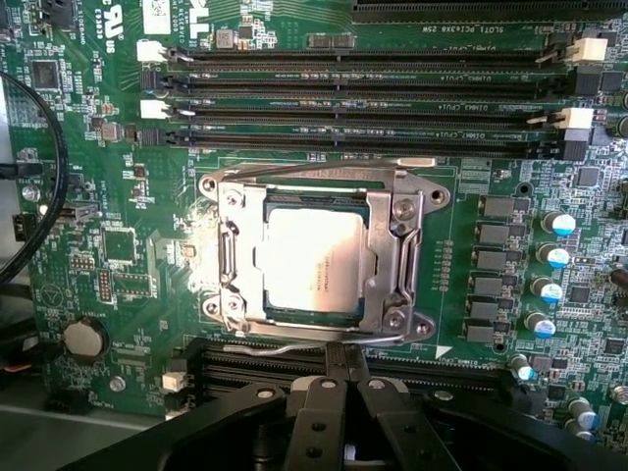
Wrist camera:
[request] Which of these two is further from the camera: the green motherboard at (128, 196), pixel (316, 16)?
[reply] the green motherboard at (128, 196)
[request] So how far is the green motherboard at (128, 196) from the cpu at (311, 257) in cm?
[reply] 8.8 cm
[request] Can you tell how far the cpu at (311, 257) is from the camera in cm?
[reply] 15.7 cm
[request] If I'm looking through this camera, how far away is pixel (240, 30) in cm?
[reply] 14.9 cm
